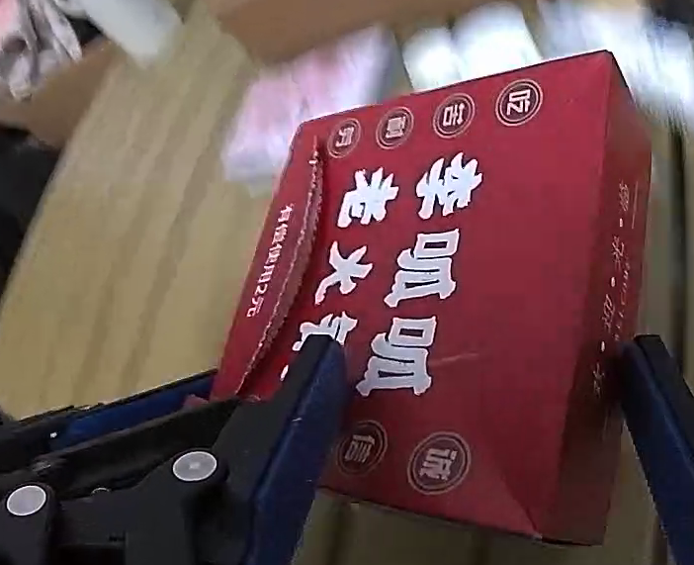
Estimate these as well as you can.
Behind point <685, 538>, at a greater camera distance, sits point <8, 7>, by 107.6 cm.
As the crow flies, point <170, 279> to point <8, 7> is 120.5 cm.
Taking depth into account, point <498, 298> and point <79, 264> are 41.8 cm apart.
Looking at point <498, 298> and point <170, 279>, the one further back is point <170, 279>.
